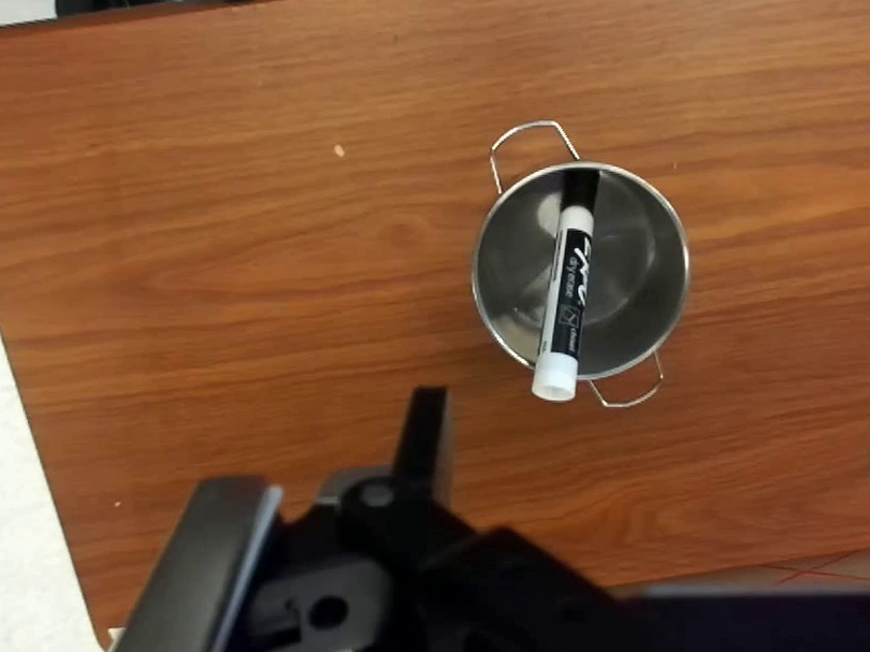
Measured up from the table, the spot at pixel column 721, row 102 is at 0.0 inches.
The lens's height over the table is 15.9 inches.
